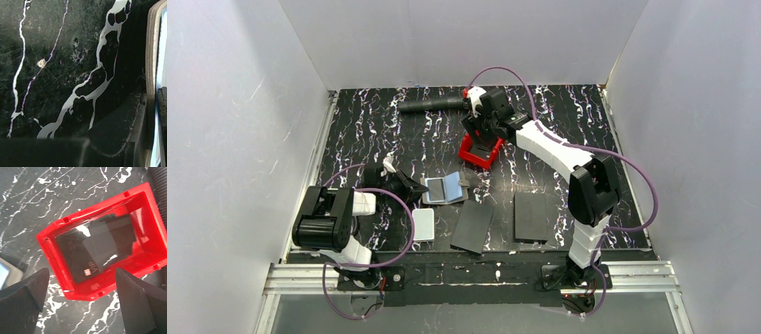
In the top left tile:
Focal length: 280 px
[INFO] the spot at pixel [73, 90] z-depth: 0.126 meters.
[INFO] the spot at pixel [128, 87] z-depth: 0.161 meters.
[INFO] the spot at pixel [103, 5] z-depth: 0.117 meters.
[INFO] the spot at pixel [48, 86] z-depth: 0.115 meters.
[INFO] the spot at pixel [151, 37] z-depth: 0.127 meters.
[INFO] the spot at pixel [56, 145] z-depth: 0.036 meters.
